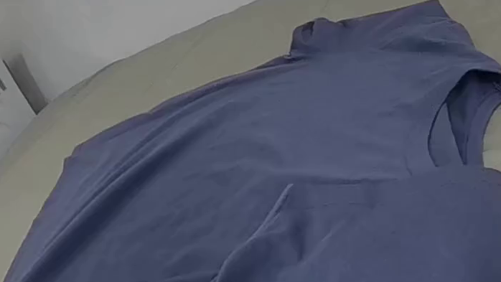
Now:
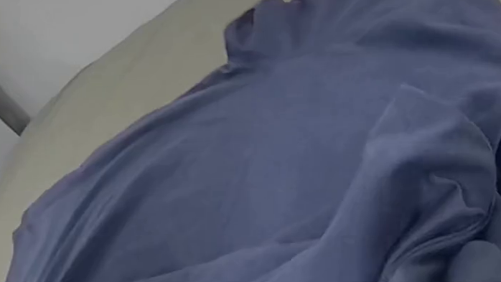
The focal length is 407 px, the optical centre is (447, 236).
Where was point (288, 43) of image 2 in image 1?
[325, 40]
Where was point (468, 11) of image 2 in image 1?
[444, 33]
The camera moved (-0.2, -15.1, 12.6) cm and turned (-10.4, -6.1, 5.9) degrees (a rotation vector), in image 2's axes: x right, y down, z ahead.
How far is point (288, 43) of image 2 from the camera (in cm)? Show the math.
Match in image 1: (325, 40)
Lens distortion: too large to triangulate
Depth by eye ≈ 29.8 cm
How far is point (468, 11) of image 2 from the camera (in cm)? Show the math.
Match in image 1: (444, 33)
Lens distortion: too large to triangulate
Depth by eye ≈ 25.0 cm
